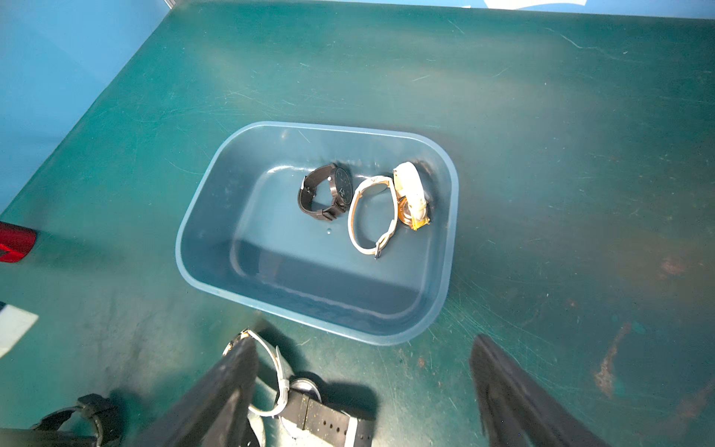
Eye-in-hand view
What planar move lines the claw up with the black-strapped watch @ (336, 183), no forward motion? Write numbers in words.
two centimetres to the left; zero centimetres up
In order to align with the blue-grey storage box @ (257, 253), should the arm translate left or right?
left
Does the TCP fall short of the black-strapped watch @ (336, 183) after 10 centimetres along its heading? Return a boolean.
true
